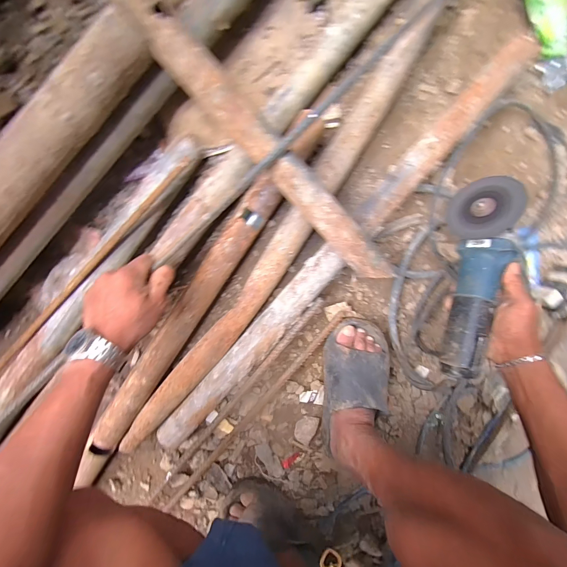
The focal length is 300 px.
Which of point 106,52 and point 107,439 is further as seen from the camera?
point 107,439

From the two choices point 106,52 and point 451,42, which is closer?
point 106,52

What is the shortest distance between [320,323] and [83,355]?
36.2 cm

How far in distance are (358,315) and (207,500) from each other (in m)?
0.45

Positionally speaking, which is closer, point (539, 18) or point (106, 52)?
point (106, 52)

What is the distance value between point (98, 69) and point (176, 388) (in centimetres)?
43.3

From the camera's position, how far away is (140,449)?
55.1 centimetres

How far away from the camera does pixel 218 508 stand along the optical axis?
1.854 ft

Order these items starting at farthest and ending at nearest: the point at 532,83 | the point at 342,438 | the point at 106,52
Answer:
the point at 532,83 > the point at 342,438 > the point at 106,52

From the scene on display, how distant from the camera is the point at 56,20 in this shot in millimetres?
441

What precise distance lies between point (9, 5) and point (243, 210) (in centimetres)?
43.9

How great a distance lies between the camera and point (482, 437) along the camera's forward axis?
60.9 centimetres

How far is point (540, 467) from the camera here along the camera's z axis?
338 millimetres

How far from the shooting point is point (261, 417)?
546 millimetres

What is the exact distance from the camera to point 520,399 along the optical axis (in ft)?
1.24

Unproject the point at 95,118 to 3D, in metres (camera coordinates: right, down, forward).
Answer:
(-0.224, -0.197, 0.358)

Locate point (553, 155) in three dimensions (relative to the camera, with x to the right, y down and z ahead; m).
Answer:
(0.503, -0.239, 0.555)

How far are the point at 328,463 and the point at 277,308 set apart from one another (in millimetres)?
339

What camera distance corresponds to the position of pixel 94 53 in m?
0.32

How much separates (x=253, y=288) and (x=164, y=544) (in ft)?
1.06

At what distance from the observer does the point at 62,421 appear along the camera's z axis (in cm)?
27.6

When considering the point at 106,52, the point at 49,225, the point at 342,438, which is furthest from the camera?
the point at 342,438

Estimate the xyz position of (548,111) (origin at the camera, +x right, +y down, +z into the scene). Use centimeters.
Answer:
(47.9, -31.0, 53.9)
